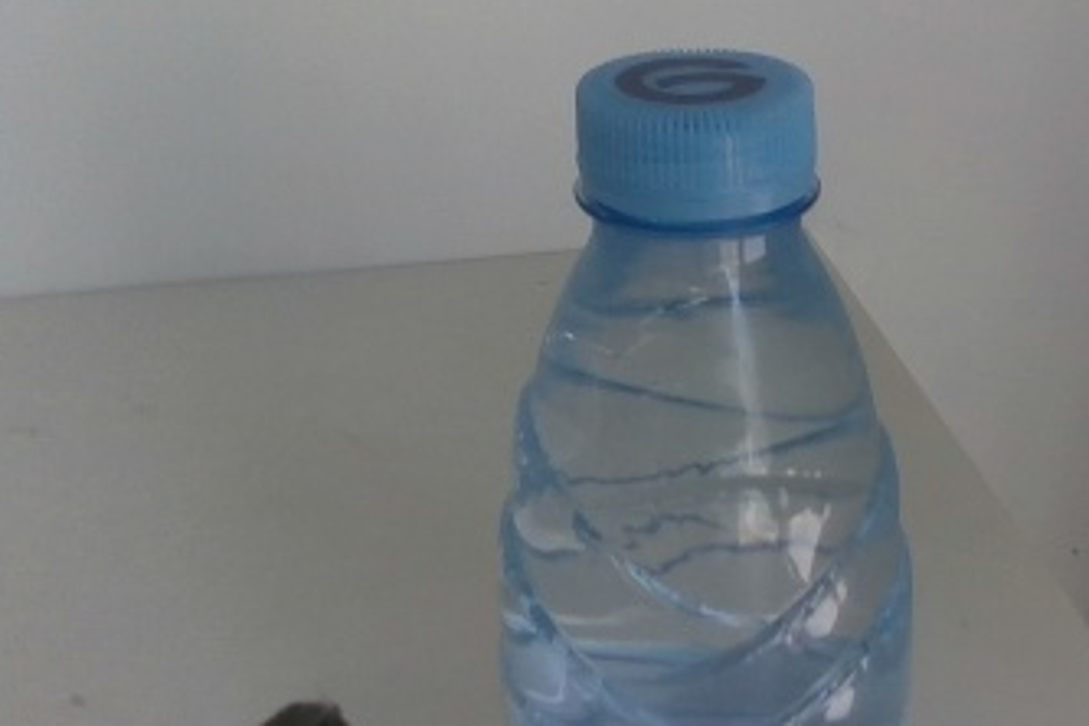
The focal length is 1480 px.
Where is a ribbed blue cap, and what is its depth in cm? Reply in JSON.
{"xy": [694, 119], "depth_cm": 17.6}
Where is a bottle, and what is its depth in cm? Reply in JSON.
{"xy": [704, 537], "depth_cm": 19.8}
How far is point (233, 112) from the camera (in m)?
0.490
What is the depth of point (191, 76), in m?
0.481
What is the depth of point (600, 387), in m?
0.197
